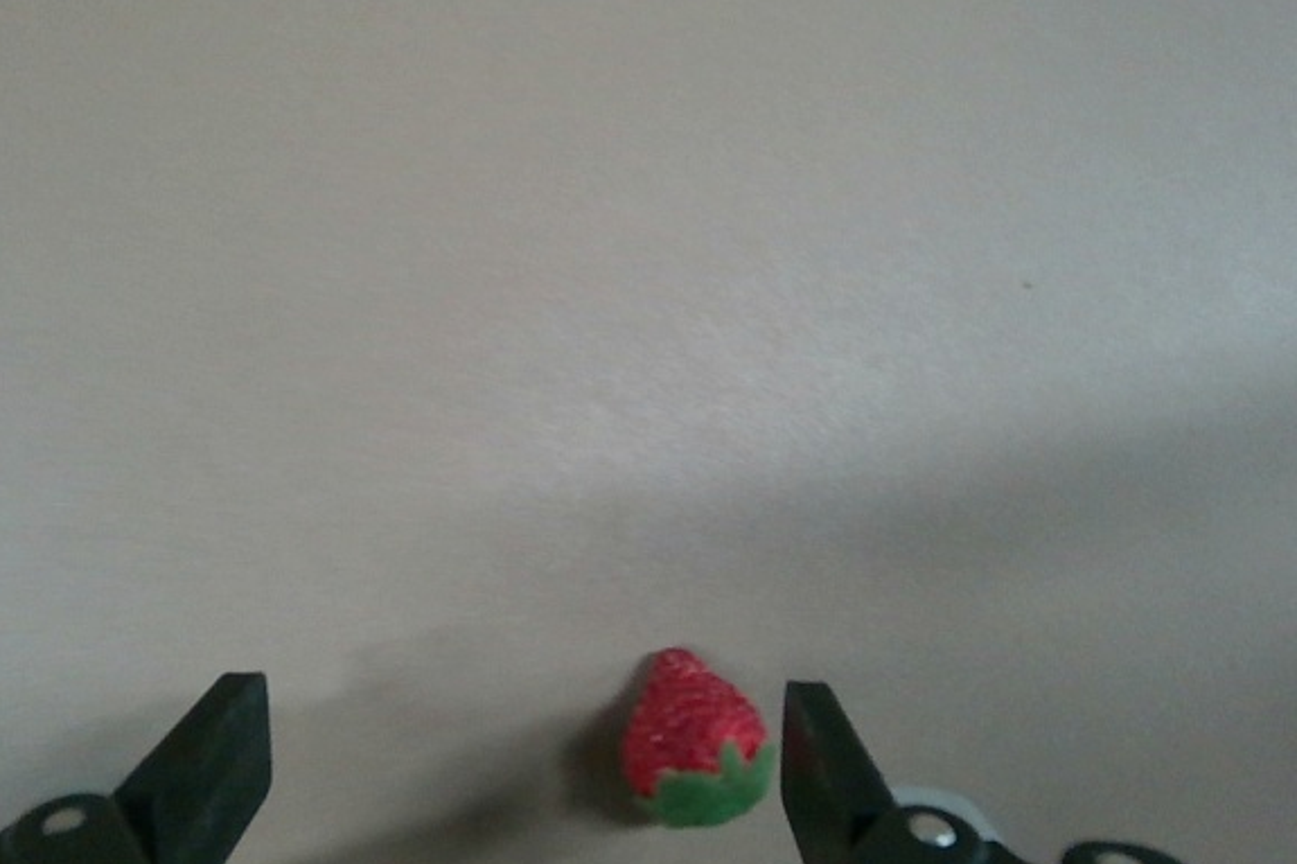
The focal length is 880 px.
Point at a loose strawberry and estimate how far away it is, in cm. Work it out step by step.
Location: (693, 741)
Endpoints: (667, 825), (725, 681)
Apparent size = √((725 − 667)² + (825 − 681)²) = 155 px
Real size ≈ 3.2 cm
Distance from the camera = focal length × real size ÷ apparent size = 880 × 3.2 ÷ 155 = 18.2 cm
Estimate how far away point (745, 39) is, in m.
0.247
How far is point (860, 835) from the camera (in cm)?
11.2
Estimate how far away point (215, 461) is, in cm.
19.0
